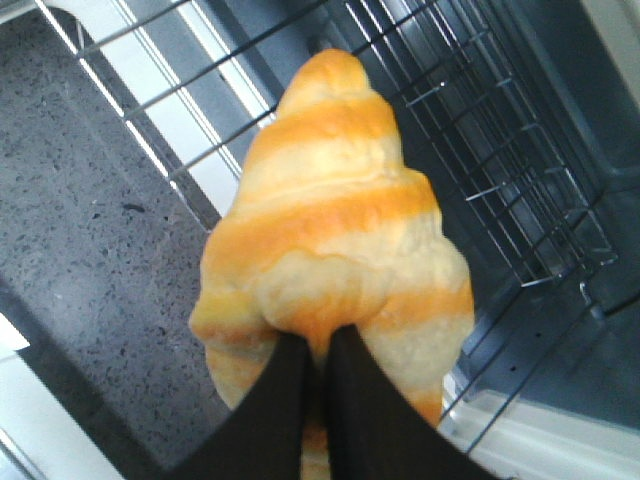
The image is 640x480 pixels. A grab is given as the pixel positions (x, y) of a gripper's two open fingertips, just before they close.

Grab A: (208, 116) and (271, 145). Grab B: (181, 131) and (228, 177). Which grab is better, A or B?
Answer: B

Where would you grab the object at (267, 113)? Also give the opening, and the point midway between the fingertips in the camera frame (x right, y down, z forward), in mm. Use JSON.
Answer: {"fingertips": [[208, 115], [243, 165]], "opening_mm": 25, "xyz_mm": [-39, -37, 210]}

